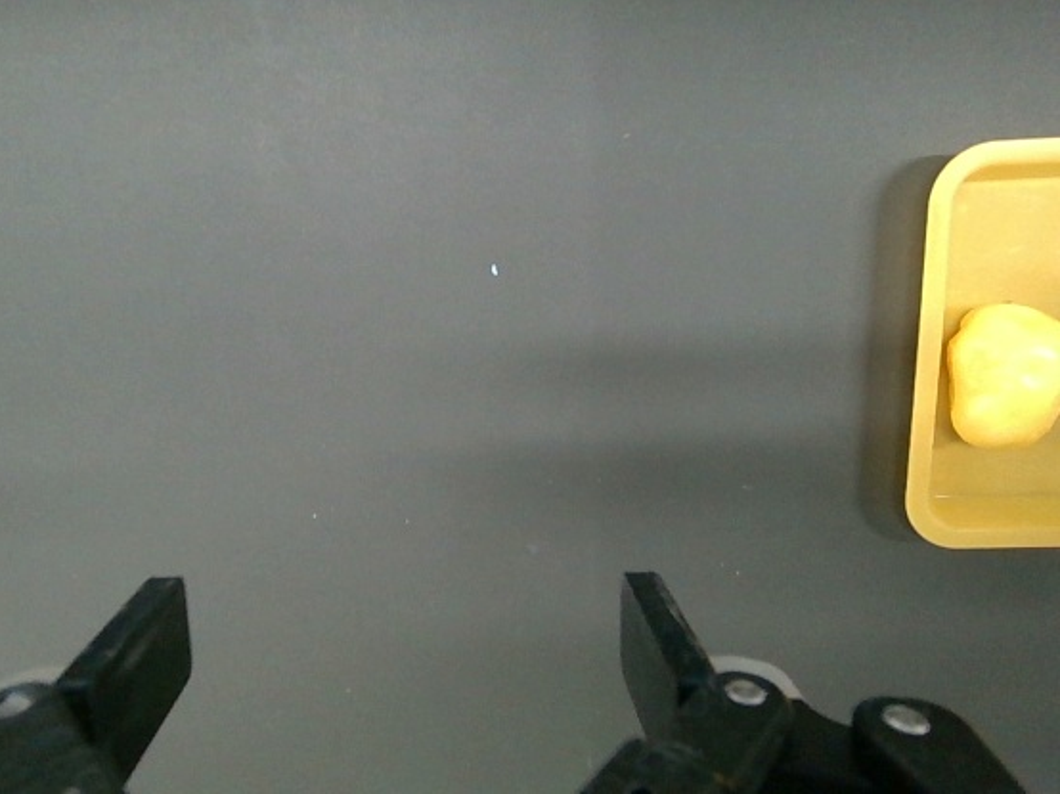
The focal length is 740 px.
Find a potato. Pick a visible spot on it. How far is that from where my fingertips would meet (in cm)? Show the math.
Where the fingertips would meet: at (407, 623), depth ≈ 16.4 cm
Potato: at (1003, 379), depth ≈ 45.5 cm
Ahead = object depth - fingertip depth = 45.5 - 16.4 = 29.1 cm
Right of the fingertips ≈ 35.1 cm
Down from the fingertips ≈ -4.0 cm
Distance = sqrt(ahead^2 + right^2 + down^2) = sqrt(29.1^2 + 35.1^2 + (-4.0)^2) = 45.8 cm
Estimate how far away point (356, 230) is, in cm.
49.4
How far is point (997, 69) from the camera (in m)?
0.46
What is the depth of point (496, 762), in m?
0.57
